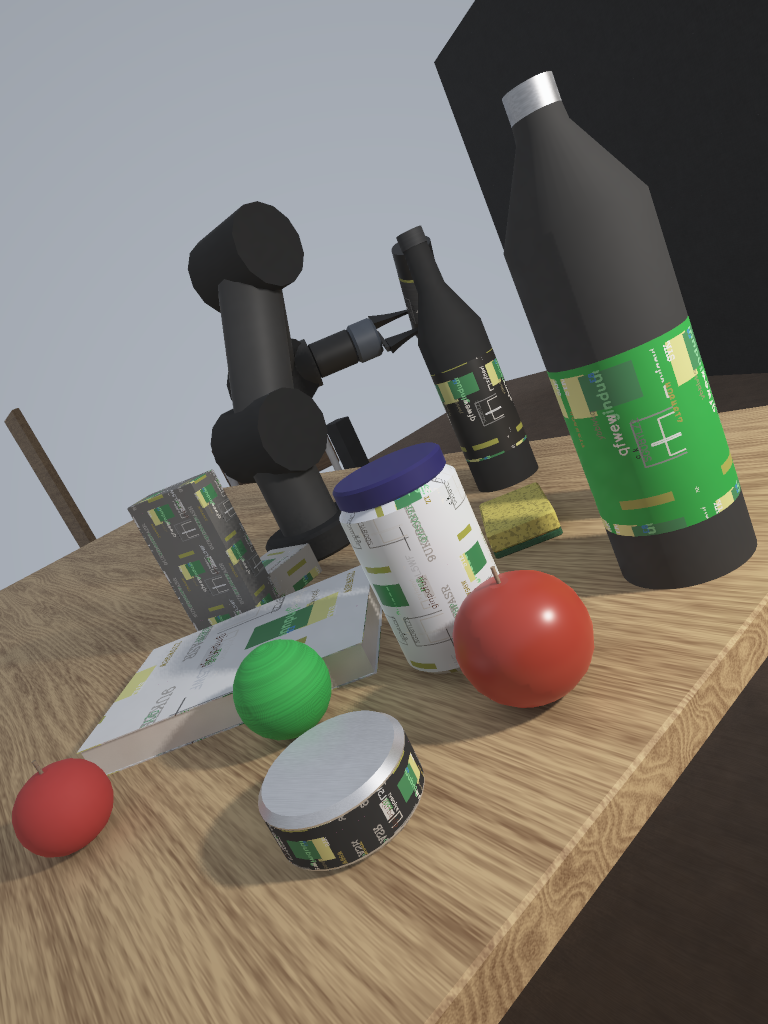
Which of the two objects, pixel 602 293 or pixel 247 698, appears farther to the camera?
pixel 247 698

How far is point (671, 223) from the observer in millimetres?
3470

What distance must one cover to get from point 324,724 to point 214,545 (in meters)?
0.31

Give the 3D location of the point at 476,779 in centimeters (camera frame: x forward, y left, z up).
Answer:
(34.4, -4.8, -13.8)

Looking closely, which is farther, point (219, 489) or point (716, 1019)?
point (716, 1019)

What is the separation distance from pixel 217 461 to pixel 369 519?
0.48m

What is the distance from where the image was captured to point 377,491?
0.41 metres

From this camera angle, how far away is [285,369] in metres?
0.82

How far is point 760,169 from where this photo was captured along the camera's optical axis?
286.6cm

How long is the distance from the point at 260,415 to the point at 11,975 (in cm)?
55.0

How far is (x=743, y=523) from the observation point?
1.380 ft

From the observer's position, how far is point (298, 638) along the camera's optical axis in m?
0.54

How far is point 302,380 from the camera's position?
1029 millimetres

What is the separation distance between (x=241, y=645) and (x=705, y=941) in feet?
2.96

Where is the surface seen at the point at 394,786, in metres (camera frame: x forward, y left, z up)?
(0.328, -0.005, -0.134)

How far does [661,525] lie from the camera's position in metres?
0.41

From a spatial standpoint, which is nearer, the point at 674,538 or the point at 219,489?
the point at 674,538
